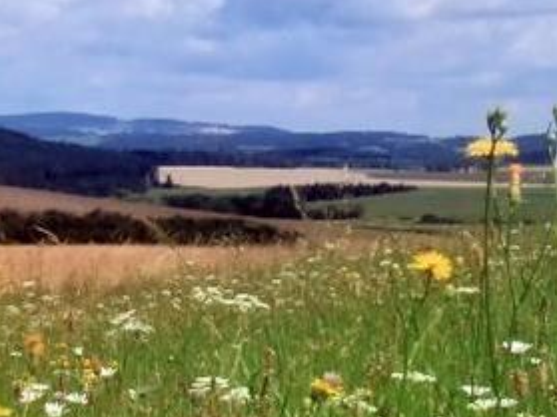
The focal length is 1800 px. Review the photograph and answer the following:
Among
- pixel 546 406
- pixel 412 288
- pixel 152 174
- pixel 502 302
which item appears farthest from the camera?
pixel 152 174

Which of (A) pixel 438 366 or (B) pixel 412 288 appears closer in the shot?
(A) pixel 438 366

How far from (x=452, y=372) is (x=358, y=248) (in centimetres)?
804

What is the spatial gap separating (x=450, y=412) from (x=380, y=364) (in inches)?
35.0

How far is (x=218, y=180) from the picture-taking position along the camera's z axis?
60.7m

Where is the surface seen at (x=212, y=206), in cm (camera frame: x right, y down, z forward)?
(-161, -5, 4398)

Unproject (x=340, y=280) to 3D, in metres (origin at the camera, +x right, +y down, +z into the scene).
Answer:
(0.39, 0.46, 11.45)

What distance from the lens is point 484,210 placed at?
3.49 meters

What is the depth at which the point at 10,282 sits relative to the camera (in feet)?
47.9

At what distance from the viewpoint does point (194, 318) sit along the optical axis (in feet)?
33.9

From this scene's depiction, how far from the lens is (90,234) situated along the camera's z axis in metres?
22.0

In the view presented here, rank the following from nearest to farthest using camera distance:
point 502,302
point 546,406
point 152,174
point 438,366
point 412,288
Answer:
point 546,406 → point 438,366 → point 502,302 → point 412,288 → point 152,174

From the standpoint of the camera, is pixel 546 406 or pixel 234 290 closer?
pixel 546 406

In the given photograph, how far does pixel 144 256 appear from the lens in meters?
18.5

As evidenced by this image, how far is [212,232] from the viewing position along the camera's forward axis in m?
20.6

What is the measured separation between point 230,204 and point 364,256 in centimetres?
2768

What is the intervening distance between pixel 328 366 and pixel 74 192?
48.4 meters

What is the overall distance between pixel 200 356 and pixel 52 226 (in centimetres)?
1779

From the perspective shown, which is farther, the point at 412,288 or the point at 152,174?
the point at 152,174

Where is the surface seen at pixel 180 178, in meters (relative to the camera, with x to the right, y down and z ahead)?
(-3.61, -1.11, 66.50)

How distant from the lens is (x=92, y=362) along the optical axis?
21.9ft

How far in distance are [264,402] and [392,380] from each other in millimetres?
987

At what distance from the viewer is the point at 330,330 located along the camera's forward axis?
8176 mm
